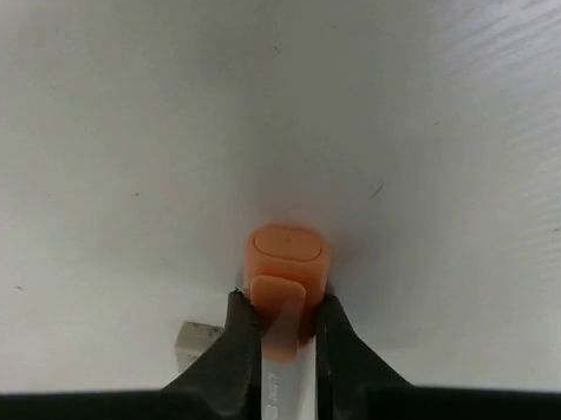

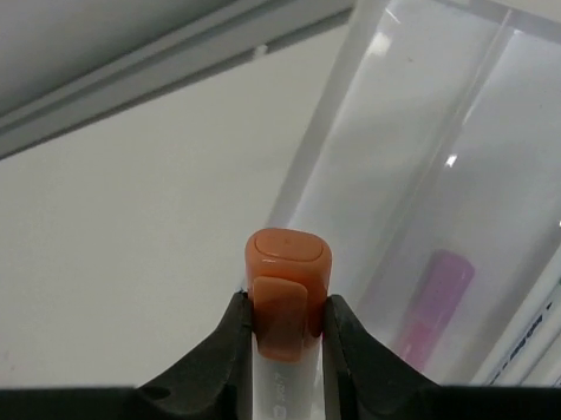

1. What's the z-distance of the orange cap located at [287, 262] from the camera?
The camera is 11.7 cm from the orange cap located at [287, 262].
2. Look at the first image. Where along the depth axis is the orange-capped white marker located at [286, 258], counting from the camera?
Maybe 11.8 cm.
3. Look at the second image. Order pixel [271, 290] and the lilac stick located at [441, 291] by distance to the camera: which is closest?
Pixel [271, 290], it seems.
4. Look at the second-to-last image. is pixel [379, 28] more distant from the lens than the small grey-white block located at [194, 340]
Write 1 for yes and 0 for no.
0
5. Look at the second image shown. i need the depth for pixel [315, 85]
Maybe 32.8 cm.
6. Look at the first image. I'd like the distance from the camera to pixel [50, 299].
About 17.3 cm.
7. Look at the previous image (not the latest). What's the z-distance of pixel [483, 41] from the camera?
Roughly 8.5 cm.
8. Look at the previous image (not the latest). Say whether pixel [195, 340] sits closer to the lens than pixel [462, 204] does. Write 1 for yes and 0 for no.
0
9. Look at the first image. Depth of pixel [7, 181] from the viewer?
Approximately 13.3 cm.
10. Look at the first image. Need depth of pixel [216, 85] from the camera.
10.1 cm from the camera.
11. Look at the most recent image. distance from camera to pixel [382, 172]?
30.5 cm or so.
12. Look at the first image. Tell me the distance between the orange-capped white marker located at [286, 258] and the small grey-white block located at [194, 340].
Close to 6.9 cm.
